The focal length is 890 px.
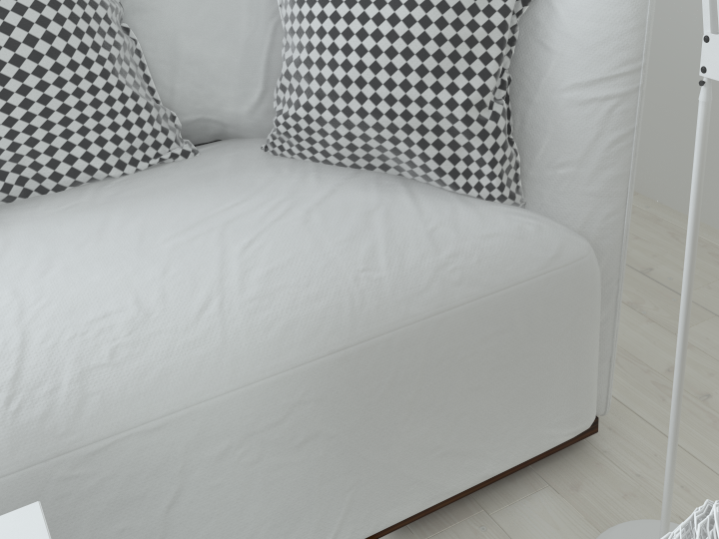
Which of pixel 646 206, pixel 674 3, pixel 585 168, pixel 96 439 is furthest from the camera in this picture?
pixel 646 206

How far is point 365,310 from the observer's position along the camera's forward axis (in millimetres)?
1076

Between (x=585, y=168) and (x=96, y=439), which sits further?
(x=585, y=168)

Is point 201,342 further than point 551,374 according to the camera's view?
No

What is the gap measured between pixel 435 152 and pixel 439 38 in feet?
0.52

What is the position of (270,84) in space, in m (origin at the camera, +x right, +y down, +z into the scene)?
(-0.14, -0.29, 1.41)

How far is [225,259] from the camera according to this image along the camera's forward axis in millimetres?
1092

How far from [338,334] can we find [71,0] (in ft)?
2.05

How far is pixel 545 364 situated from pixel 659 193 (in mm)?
1057

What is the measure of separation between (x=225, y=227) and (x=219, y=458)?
0.30 m

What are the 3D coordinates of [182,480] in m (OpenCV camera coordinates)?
(-0.20, 0.24, 1.01)

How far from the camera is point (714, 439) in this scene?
1382mm

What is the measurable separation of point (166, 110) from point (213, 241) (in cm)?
34

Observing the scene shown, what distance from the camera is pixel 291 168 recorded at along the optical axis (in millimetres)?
1310

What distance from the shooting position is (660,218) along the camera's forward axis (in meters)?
2.06

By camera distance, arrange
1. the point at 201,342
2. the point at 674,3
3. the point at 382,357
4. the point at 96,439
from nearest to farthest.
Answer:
the point at 96,439 → the point at 201,342 → the point at 382,357 → the point at 674,3

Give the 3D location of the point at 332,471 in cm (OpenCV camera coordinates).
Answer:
(-3, 25, 112)

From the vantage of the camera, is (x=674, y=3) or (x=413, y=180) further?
(x=674, y=3)

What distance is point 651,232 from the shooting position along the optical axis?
200cm

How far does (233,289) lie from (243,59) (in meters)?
0.49

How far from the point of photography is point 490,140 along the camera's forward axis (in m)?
1.20

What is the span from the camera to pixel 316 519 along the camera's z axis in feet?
3.73

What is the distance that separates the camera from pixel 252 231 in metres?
1.14
